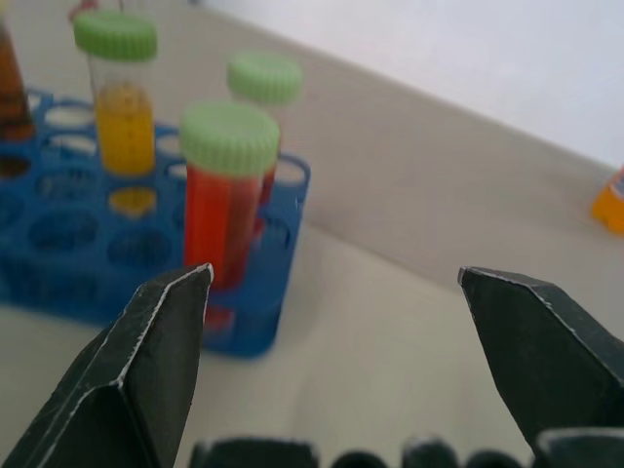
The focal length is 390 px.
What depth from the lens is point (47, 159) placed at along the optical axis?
0.692ft

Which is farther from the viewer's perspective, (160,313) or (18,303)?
(18,303)

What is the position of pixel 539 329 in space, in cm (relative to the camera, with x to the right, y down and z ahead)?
(4.3, 1.8, 7.2)

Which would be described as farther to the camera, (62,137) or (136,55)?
(62,137)

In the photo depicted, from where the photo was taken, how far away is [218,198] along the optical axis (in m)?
0.140

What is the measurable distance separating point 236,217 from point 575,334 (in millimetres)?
114

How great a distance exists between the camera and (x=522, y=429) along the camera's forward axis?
7.6cm

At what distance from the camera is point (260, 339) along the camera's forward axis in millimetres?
193

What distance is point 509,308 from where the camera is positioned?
8.1 centimetres

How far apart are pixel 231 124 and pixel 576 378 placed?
4.55 inches

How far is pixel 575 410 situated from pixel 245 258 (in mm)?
131

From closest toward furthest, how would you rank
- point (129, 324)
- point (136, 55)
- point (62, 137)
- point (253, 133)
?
1. point (129, 324)
2. point (253, 133)
3. point (136, 55)
4. point (62, 137)

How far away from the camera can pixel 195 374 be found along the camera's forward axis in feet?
0.280

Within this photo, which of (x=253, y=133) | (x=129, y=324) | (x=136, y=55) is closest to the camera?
(x=129, y=324)

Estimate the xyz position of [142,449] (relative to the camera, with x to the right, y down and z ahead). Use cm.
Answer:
(-2.6, 3.5, 6.0)

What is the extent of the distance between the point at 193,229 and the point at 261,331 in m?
0.066

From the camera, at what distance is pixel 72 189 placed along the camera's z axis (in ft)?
0.659

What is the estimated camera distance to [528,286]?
0.075 m

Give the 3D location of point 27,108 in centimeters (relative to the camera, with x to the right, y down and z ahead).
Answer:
(-15.1, -6.6, 20.5)

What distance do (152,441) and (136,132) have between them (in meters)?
0.174

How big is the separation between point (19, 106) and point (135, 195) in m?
0.074

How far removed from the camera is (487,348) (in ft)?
0.293

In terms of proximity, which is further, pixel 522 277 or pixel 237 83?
pixel 237 83
